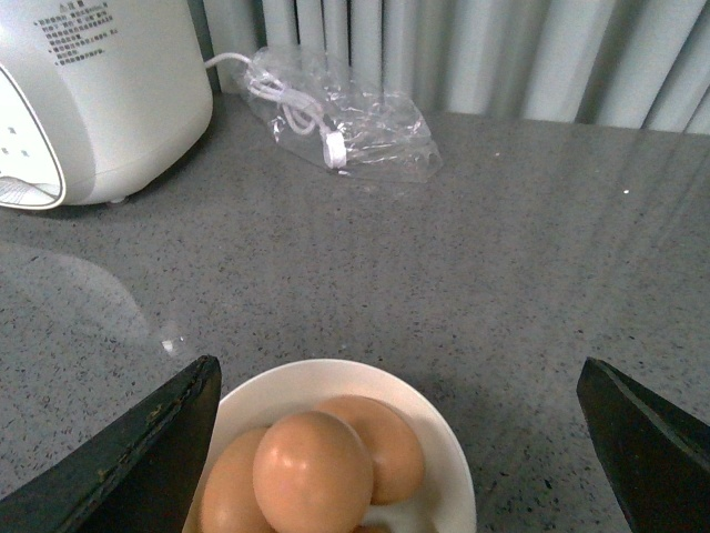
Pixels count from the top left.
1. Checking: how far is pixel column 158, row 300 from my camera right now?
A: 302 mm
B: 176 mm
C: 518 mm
A
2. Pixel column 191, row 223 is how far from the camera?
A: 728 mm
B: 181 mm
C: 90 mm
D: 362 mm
D
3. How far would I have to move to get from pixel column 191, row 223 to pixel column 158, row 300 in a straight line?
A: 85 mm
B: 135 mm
A
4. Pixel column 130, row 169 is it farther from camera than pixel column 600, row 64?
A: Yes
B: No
B
